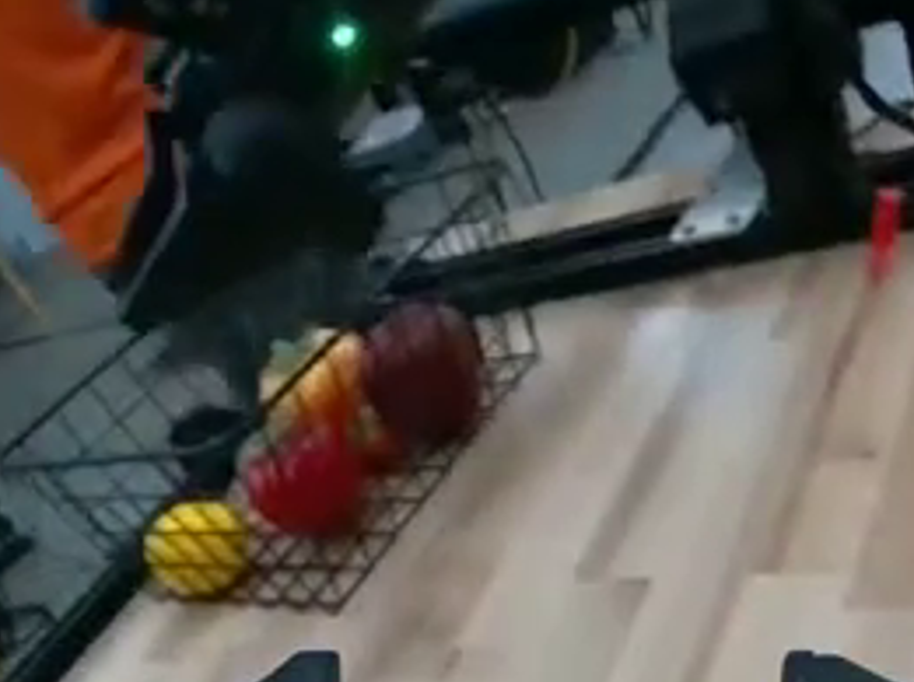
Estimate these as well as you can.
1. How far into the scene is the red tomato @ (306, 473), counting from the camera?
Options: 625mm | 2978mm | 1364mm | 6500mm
625mm
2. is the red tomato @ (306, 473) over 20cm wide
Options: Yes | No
No
